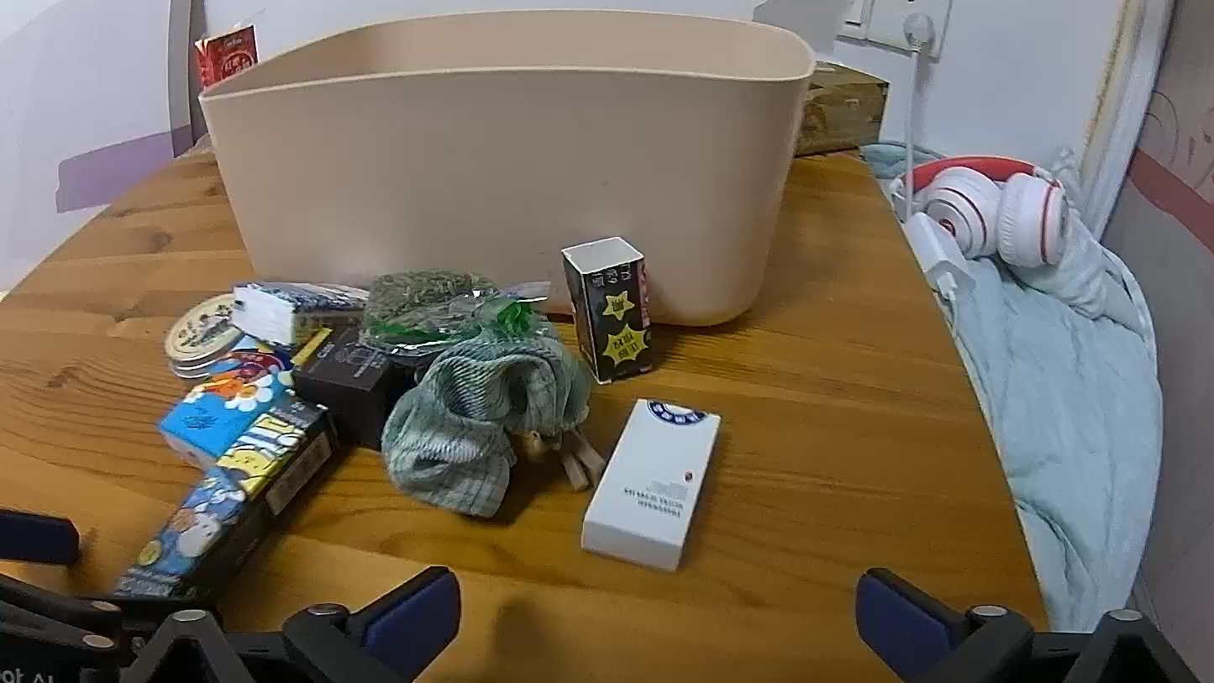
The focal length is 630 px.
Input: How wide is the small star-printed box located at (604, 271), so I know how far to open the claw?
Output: I'd estimate 28 mm.
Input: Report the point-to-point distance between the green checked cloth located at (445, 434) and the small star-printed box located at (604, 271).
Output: approx 87 mm
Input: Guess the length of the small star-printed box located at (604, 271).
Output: Best guess, 56 mm.
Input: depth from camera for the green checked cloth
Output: 173 mm or so.
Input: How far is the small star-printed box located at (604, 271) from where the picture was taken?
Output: Close to 223 mm.
